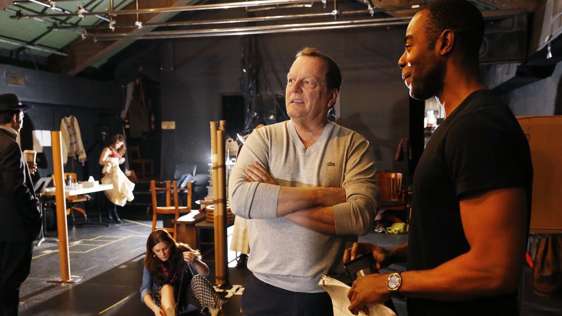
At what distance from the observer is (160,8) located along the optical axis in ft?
17.5

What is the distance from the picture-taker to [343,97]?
8359 mm

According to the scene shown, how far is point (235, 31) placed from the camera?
6.09 m

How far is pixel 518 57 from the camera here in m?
4.45

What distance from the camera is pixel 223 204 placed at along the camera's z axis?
12.6ft

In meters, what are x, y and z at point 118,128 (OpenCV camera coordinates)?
(-4.02, -0.72, 9.88)

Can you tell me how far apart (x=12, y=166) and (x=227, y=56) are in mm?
6853

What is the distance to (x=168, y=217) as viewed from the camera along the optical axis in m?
5.46

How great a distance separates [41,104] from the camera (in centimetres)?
780

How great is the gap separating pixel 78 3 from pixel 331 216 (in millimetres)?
7010

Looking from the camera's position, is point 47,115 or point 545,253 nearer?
point 545,253

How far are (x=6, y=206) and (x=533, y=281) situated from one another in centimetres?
462

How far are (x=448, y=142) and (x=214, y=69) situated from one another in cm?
883

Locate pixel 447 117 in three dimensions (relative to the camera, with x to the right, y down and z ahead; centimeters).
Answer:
(40, -10, 96)

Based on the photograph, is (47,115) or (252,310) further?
(47,115)

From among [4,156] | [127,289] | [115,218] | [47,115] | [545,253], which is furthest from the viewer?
[47,115]

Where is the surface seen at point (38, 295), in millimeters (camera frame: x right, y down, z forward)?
(-2399, 1358, 3949)

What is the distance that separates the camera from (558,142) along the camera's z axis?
6.61ft

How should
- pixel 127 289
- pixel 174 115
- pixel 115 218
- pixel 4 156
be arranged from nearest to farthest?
pixel 4 156 < pixel 127 289 < pixel 115 218 < pixel 174 115

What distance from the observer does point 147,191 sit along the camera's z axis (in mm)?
5781

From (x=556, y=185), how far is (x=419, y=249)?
58.6 inches

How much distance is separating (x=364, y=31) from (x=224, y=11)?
125 inches

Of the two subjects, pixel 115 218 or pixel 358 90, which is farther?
pixel 358 90
